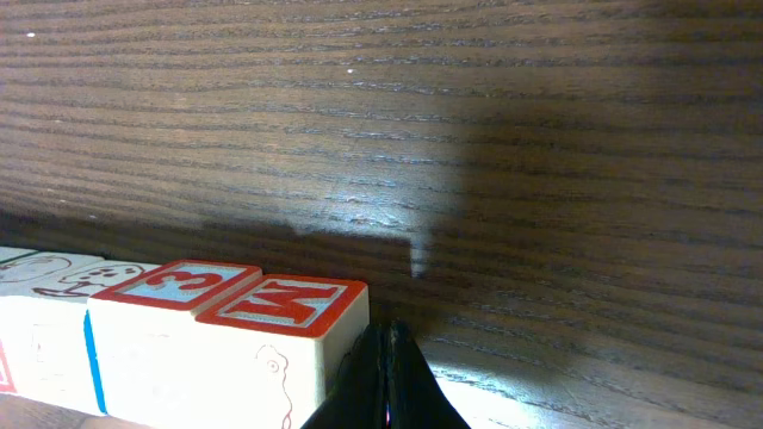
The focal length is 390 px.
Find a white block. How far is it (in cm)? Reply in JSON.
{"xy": [43, 304], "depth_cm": 8.9}
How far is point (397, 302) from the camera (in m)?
0.096
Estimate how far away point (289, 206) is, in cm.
10.1
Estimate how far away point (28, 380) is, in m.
0.095
